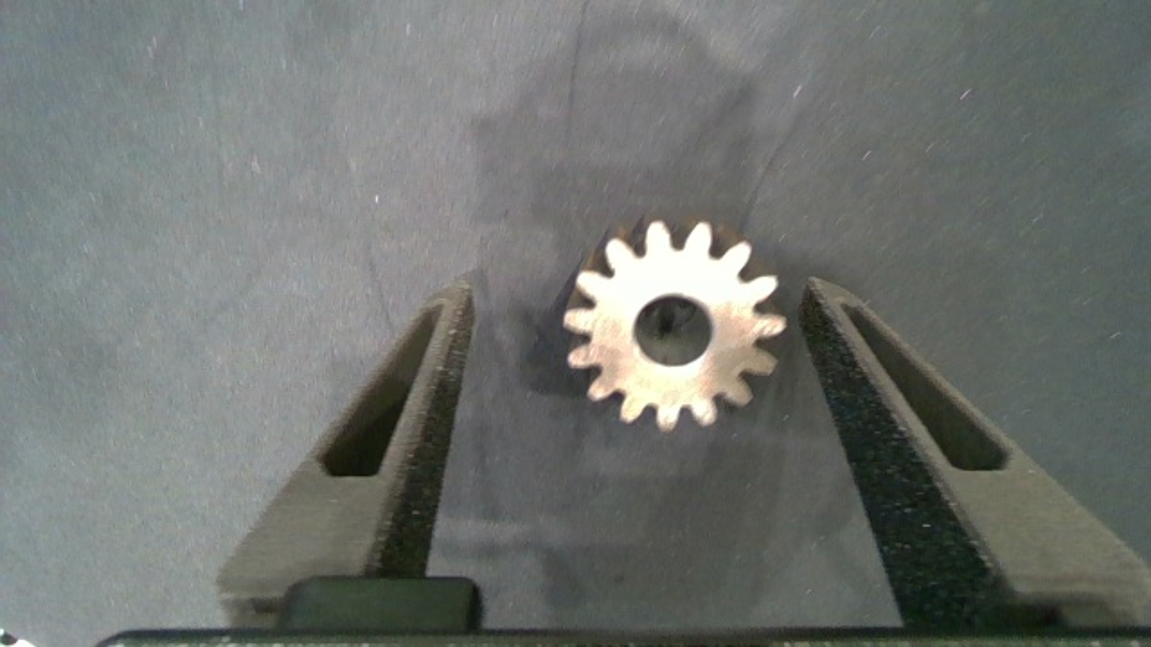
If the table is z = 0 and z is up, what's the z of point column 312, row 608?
~86 millimeters

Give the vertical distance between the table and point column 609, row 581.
~0 millimeters

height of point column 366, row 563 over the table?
~79 millimeters

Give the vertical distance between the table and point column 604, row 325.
~19 millimeters

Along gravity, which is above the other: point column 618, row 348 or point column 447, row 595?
point column 447, row 595

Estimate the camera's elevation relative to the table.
~132 millimeters

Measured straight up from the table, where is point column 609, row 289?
~18 millimeters

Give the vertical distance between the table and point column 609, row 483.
~0 millimeters

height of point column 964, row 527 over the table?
~70 millimeters

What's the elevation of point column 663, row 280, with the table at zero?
~18 millimeters

